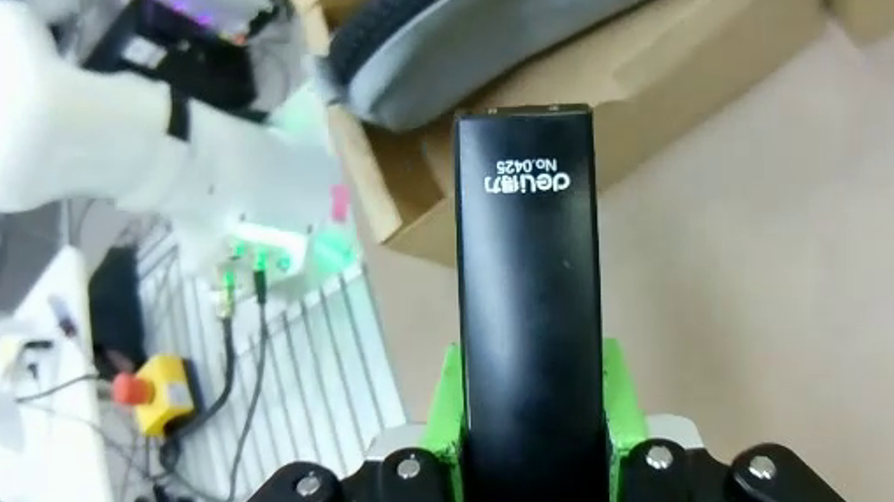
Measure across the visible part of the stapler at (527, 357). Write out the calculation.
Real size: about 2.6 cm
Endpoints: (464, 360), (601, 355)
Size in the image = sqrt((601 - 464)^2 + (360 - 355)^2) = 137 px
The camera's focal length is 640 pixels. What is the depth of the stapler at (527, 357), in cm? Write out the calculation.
Depth = focal length * real size / size in the image = 640 * 2.6 / 137 = 12.1 cm
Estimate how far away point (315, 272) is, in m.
0.63
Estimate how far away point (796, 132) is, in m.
0.30
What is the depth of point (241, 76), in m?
1.90
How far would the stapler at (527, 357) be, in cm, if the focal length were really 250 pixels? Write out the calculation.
Depth = focal length * real size / size in the image = 250 * 2.6 / 137 = 4.7 cm
